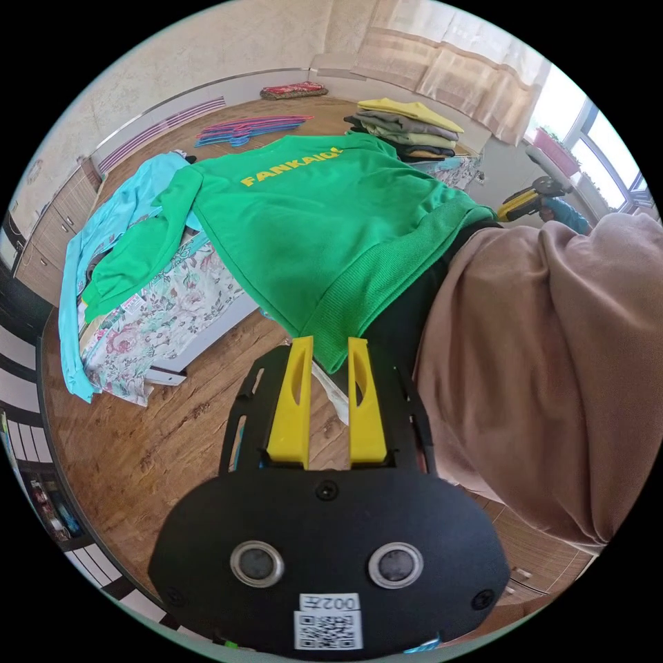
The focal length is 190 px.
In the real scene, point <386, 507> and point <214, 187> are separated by 54.1 cm, point to point.
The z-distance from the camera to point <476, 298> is 15.4 cm.
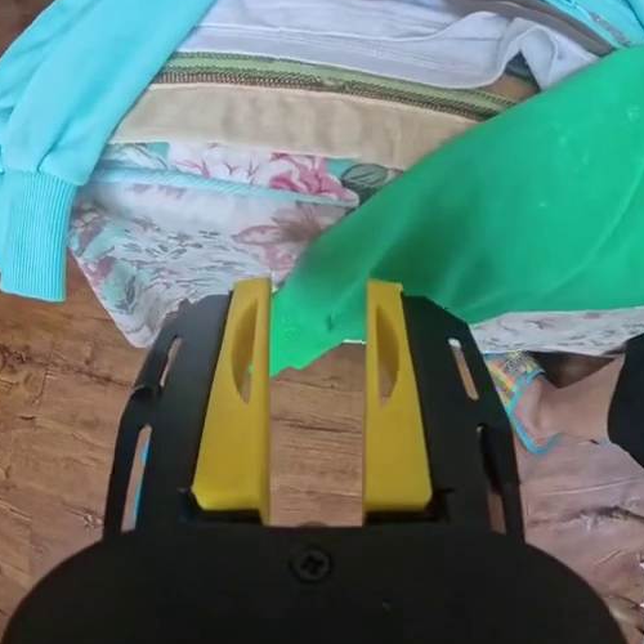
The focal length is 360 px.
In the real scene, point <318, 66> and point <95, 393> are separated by 76.9 cm, point to point.
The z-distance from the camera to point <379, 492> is 6.6 cm.
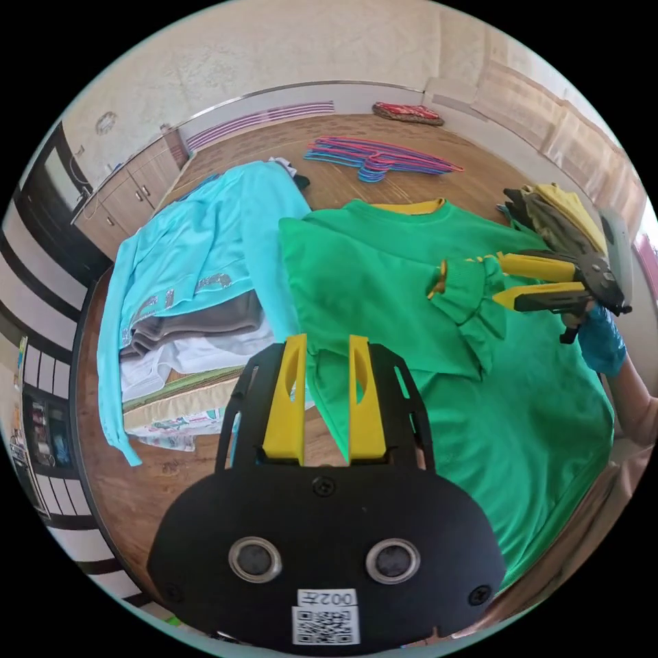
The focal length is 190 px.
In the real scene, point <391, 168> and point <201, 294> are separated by 66.6 cm, point to point.
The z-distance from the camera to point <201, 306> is 28.4 cm.
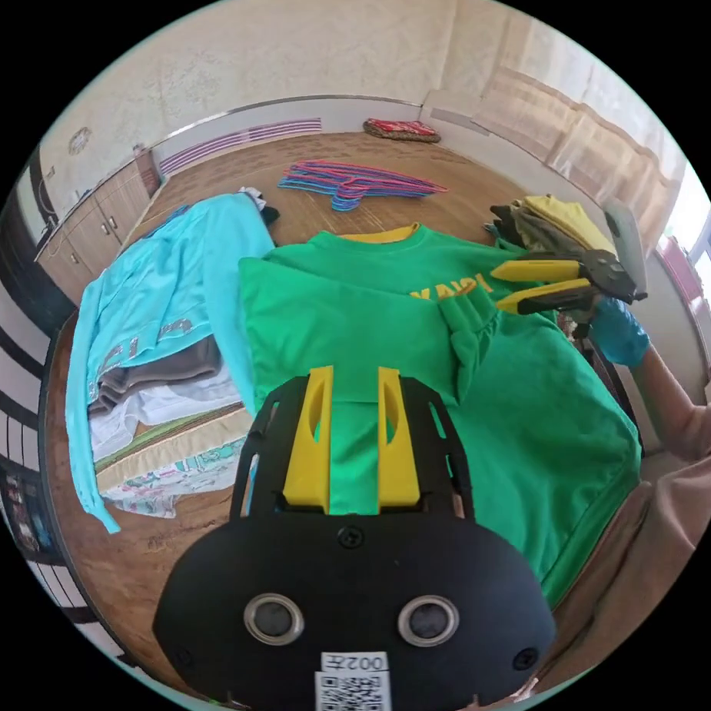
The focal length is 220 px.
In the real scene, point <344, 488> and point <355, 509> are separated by 2.8 cm, point to point.
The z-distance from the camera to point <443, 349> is 32.5 cm.
